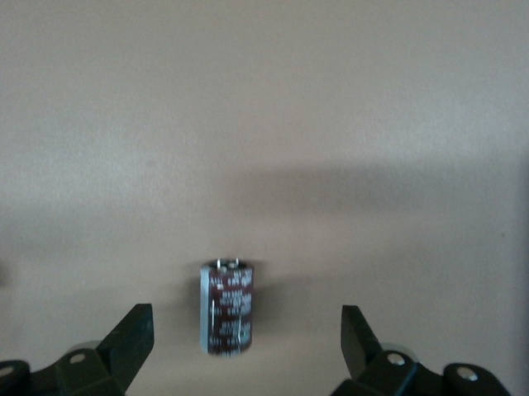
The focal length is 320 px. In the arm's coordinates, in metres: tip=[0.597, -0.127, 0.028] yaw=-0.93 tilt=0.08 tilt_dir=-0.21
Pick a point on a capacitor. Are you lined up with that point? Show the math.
Capacitor: at (226, 278)
Where the gripper would land: (247, 316)
Offset right in the picture: about -0.010 m
Offset up in the picture: about 0.022 m
Picture right, in the arm's axes = (cos(yaw), sin(yaw)) = (cos(-0.93), sin(-0.93)) = (0.598, -0.802)
Picture up, in the arm's axes = (-sin(yaw), cos(yaw)) = (0.802, 0.598)
Move = offset right * picture right + offset up * picture up = -0.010 * (0.598, -0.802) + 0.022 * (0.802, 0.598) = (0.012, 0.021) m
Target = tip + move = (0.597, -0.127) + (0.012, 0.021) = (0.609, -0.106) m
Length of the move = sqrt(0.012^2 + 0.021^2) = 0.024 m
Lined up (within 0.02 m)? 0.024 >= 0.02, so no
